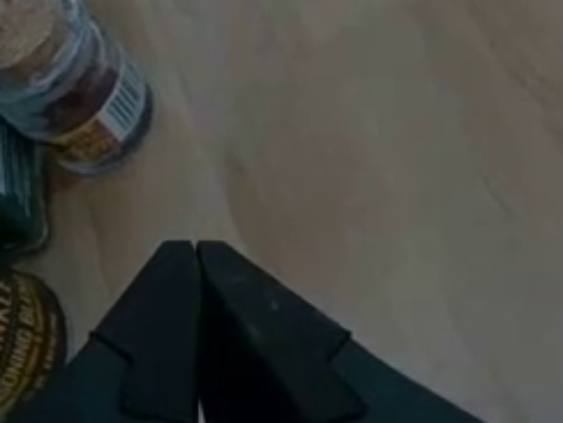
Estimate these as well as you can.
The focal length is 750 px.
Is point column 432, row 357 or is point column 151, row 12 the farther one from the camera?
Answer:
point column 151, row 12
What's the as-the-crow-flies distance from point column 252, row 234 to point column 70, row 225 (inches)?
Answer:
2.5
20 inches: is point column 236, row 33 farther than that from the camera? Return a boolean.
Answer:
false
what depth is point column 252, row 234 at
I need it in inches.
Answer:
9.1
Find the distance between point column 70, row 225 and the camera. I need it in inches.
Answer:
9.7
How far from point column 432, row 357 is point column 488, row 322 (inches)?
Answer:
0.7
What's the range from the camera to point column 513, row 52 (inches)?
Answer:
9.2
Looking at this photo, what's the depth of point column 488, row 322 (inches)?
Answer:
8.3
